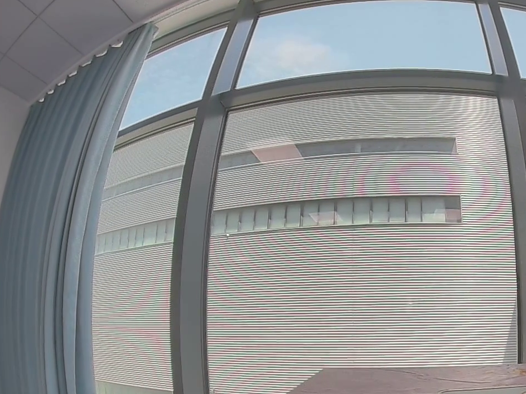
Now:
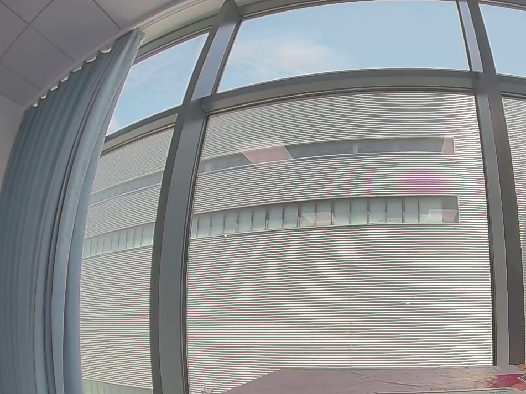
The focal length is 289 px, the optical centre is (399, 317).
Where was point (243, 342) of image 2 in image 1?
[268, 342]
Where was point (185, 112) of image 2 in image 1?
[205, 107]
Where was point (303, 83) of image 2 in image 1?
[328, 81]
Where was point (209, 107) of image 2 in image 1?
[228, 103]
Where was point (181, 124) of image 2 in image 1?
[202, 119]
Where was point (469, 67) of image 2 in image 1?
[490, 69]
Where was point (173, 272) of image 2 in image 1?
[194, 270]
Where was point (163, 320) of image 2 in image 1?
[184, 320]
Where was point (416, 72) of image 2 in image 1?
[442, 73]
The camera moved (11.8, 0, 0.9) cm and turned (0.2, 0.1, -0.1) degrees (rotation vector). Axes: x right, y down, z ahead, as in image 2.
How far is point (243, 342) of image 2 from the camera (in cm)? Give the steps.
Same point in image 1: (268, 342)
Lens distortion: too large to triangulate
Depth by eye ≈ 116.8 cm
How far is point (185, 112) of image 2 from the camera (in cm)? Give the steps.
Same point in image 1: (205, 107)
Lens distortion: too large to triangulate
Depth by eye ≈ 103.1 cm
